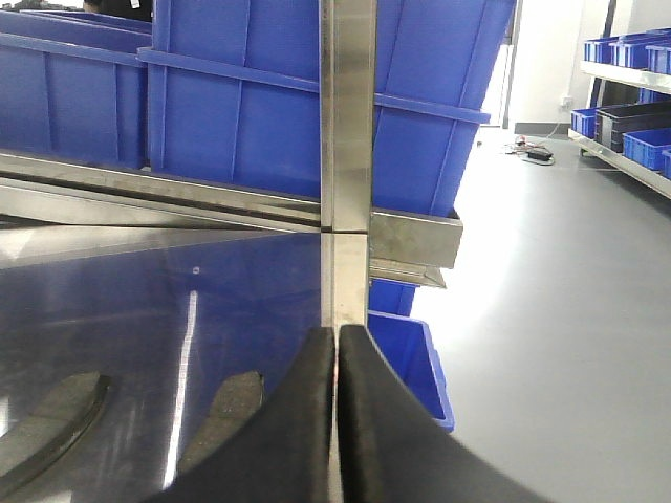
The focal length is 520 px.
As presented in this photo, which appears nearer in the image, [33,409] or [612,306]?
[33,409]

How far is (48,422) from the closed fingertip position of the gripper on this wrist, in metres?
0.275

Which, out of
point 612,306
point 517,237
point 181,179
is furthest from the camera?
point 517,237

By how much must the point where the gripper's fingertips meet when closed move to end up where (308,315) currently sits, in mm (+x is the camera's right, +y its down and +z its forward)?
(-23, 42, 341)

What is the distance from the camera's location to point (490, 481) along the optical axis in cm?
6.2

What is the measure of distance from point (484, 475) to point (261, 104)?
2.214 ft

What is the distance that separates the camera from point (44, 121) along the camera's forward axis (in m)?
0.752

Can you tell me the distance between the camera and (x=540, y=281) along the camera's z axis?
2590 millimetres

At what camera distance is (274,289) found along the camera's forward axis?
50.8 centimetres

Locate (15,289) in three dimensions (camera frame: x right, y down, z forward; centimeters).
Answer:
(-31.6, 5.4, 51.6)

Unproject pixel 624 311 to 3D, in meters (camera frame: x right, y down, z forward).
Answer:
(1.285, 0.340, 2.314)

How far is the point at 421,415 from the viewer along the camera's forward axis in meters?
0.080

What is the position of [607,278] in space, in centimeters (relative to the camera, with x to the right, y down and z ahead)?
(136.7, 21.6, 261.1)

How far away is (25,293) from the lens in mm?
506

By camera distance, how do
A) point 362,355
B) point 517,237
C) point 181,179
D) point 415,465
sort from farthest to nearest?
point 517,237
point 181,179
point 362,355
point 415,465

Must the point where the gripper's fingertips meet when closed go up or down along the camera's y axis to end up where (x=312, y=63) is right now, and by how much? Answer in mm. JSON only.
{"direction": "up", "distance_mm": 253}

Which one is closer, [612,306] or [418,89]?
[418,89]

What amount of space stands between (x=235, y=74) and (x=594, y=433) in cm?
158.6

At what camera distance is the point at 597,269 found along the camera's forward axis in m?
2.697

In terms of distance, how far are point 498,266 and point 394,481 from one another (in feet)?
9.228

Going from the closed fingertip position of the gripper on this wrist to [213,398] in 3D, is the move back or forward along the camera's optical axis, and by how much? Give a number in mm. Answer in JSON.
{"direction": "forward", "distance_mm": 236}

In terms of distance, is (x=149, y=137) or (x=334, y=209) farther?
(x=149, y=137)

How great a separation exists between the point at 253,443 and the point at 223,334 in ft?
1.224

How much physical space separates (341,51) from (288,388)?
0.539 meters

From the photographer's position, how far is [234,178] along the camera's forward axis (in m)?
0.738

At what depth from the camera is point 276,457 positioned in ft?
0.222

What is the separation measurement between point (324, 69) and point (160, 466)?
440 millimetres
